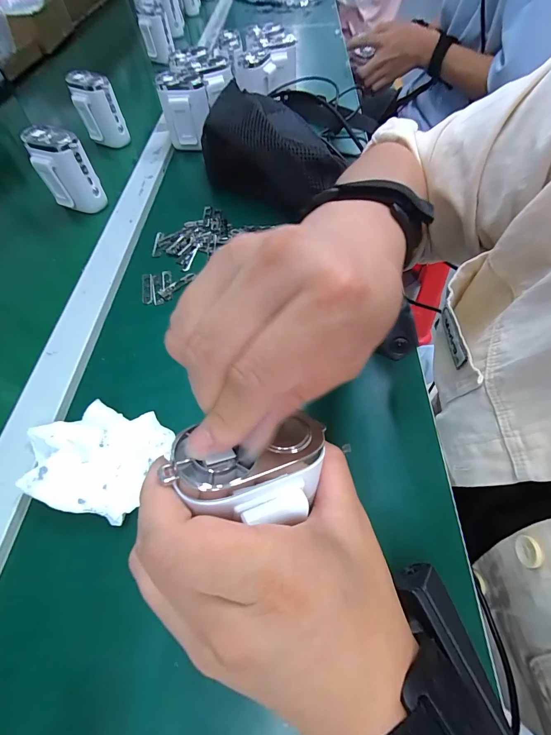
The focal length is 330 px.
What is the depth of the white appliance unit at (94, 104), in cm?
50.1
